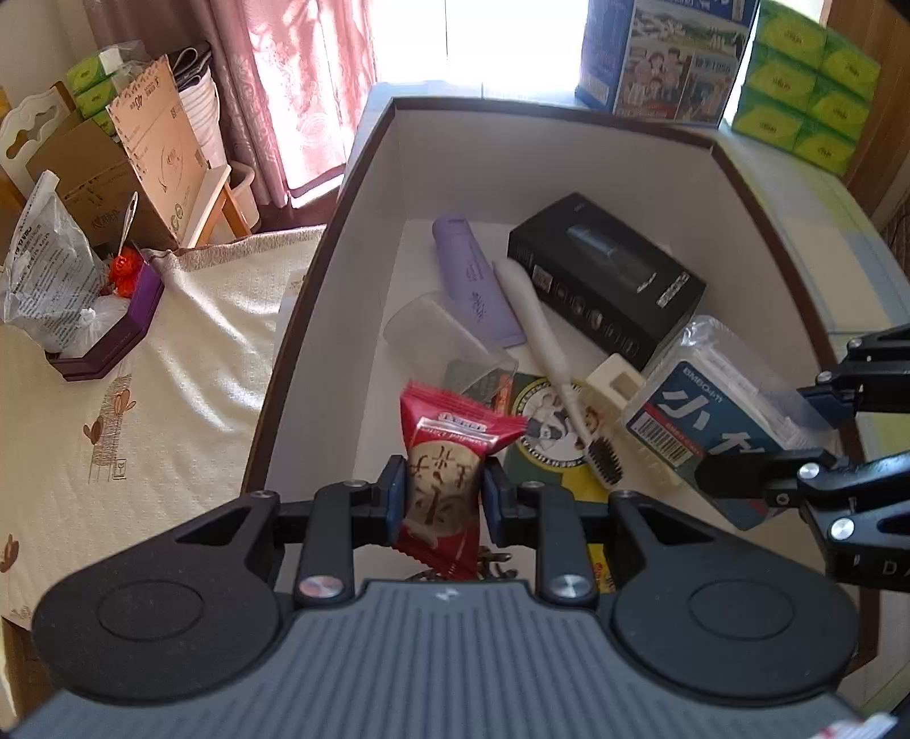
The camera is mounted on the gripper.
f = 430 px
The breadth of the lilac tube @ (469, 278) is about 4 centimetres.
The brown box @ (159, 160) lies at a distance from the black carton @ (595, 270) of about 99 centimetres.
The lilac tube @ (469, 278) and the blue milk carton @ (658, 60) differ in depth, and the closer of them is the lilac tube.
